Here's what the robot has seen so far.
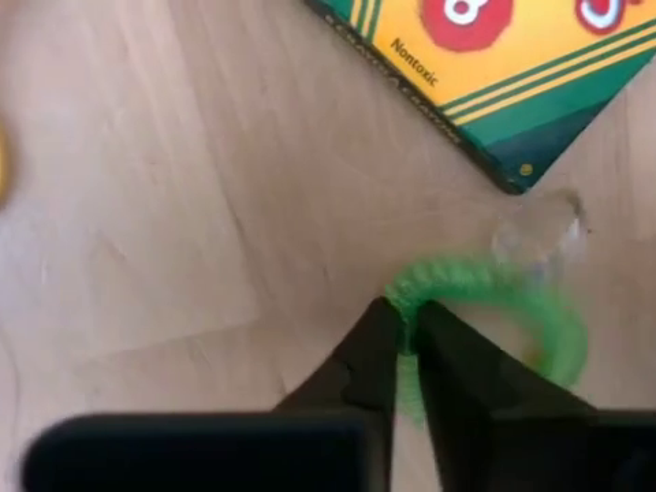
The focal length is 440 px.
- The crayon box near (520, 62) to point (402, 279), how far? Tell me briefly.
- 4.9 centimetres
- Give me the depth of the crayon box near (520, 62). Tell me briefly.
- About 7.7 centimetres from the camera.
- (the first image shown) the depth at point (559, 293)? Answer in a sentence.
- I'd estimate 10.0 centimetres.
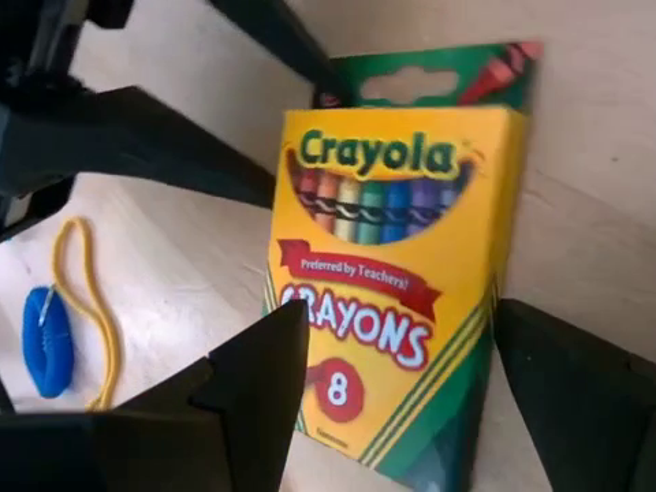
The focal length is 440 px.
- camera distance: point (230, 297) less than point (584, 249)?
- No
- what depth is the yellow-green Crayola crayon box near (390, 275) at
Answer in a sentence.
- Its depth is about 11.5 centimetres.
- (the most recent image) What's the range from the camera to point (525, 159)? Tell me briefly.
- Estimated at 10.4 centimetres.
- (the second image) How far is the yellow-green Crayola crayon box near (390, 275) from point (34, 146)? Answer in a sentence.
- I get 10.8 centimetres.
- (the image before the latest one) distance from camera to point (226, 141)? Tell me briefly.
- About 8.9 centimetres.
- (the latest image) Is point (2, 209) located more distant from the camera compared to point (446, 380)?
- Yes
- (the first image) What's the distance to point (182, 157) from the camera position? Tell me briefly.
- About 9.0 centimetres from the camera.
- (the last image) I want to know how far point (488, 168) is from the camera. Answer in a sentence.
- It's 9.9 centimetres away.
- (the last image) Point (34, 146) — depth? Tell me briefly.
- Around 13.4 centimetres.
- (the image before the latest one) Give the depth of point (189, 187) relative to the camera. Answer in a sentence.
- I'd estimate 9.1 centimetres.
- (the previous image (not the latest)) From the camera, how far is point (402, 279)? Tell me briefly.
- About 9.8 centimetres.
